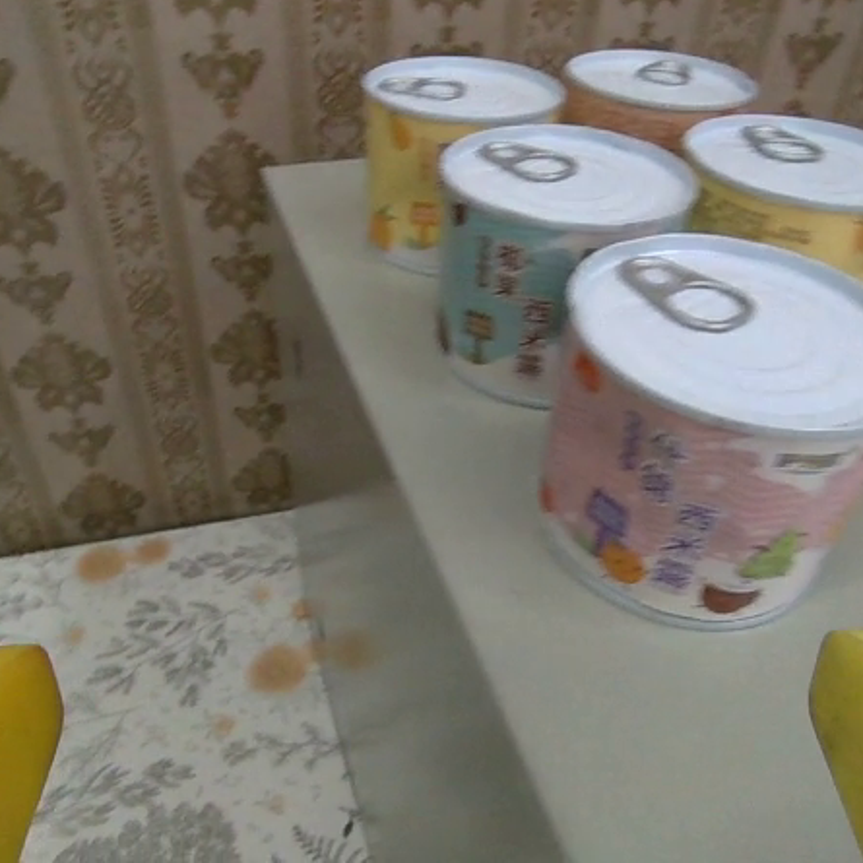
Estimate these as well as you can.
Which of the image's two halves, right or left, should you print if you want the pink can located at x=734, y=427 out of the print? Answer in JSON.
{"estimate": "left"}

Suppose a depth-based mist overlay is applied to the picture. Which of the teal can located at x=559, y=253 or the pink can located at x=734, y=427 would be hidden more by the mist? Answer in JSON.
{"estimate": "the teal can"}

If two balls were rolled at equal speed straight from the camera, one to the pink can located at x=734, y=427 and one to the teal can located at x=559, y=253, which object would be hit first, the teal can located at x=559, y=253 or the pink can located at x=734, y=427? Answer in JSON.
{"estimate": "the pink can"}

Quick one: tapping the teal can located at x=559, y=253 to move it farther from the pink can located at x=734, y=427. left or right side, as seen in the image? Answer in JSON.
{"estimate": "right"}

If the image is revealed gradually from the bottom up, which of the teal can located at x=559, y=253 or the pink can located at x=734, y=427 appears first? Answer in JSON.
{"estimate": "the pink can"}

